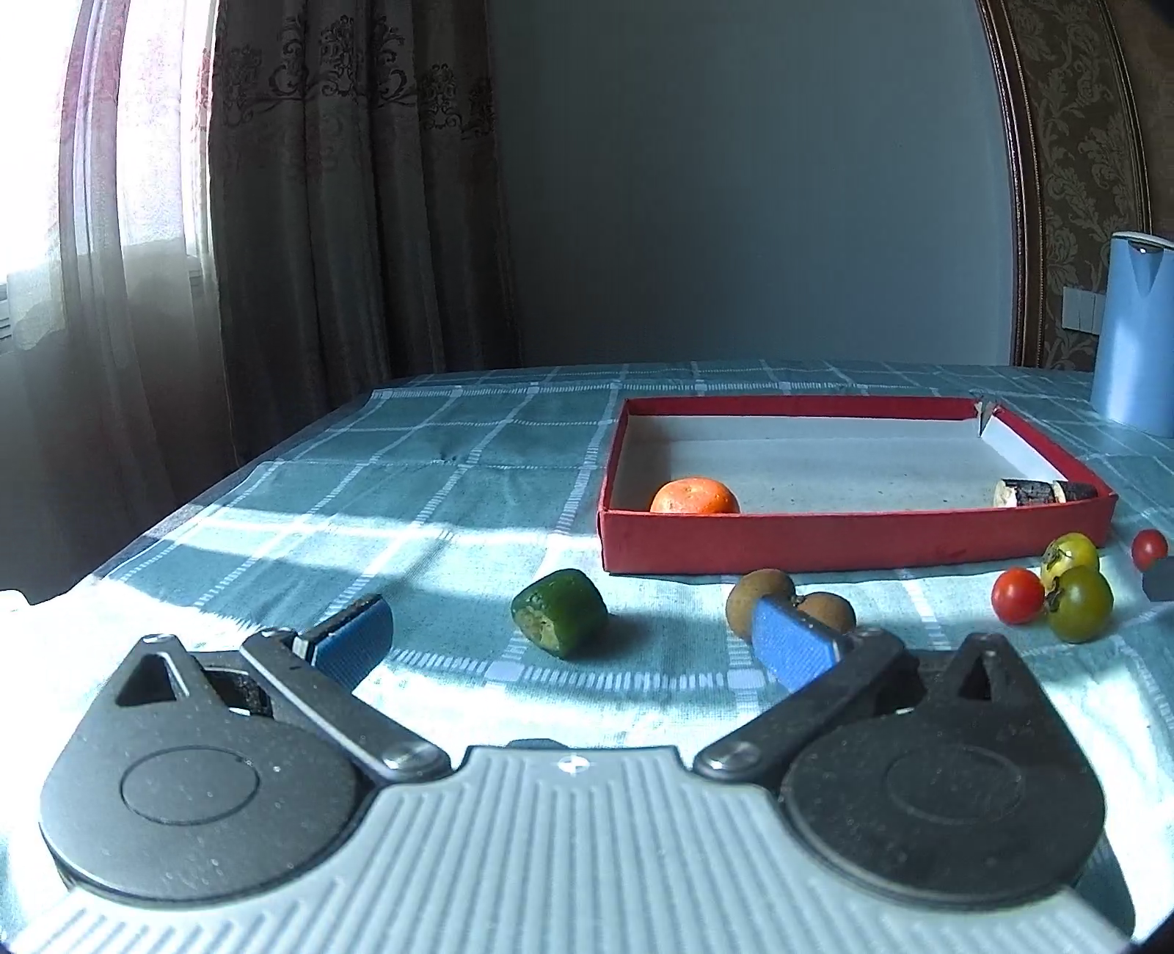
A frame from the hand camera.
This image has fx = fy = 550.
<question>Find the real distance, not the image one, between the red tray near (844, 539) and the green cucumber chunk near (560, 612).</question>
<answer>0.136 metres</answer>
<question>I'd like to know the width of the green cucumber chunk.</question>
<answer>0.035 metres</answer>
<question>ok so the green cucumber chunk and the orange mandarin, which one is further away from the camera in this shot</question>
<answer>the orange mandarin</answer>
